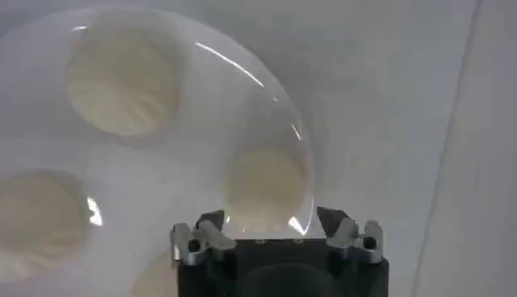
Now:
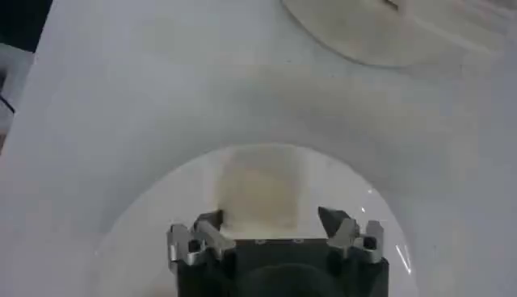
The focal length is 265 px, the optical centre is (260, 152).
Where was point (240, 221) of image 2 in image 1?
[110, 99]
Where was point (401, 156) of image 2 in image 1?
[308, 43]
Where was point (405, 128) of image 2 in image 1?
[315, 12]
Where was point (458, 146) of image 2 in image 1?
[376, 37]
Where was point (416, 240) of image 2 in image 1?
[323, 133]
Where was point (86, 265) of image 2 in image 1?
out of view
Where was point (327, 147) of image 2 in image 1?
[219, 26]
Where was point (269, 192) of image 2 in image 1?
[140, 66]
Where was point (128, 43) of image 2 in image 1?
out of view
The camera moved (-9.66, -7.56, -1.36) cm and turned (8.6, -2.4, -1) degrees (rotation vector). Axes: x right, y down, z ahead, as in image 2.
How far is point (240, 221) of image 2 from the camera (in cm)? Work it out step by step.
Match in image 1: (110, 99)
Lens distortion: small
With the camera's turn undone = (110, 99) rotated by (-8.6, 2.4, 1) degrees = (128, 138)
Disparity in x = 128 - 240 = -112 px
Pixels from centre = 128 - 260 = -132 px
Depth = (focal length * move right - pixels from centre * move ahead) / disparity = (265 * (-9.66) - (-132) * (-1.36)) / (-112) = (-2559.9 - 179.52) / (-112) = -2739.42 / (-112) = 24.5 cm
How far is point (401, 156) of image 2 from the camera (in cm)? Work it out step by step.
Match in image 1: (308, 43)
Lens distortion: small
With the camera's turn undone = (308, 43) rotated by (-8.6, 2.4, 1) degrees = (318, 87)
Disparity in x = 318 - 401 = -83 px
Pixels from centre = 318 - 260 = 58 px
Depth = (focal length * move right - pixels from centre * move ahead) / disparity = (265 * (-9.66) - 58 * (-1.36)) / (-83) = (-2559.9 - (-78.88)) / (-83) = -2481.02 / (-83) = 29.9 cm
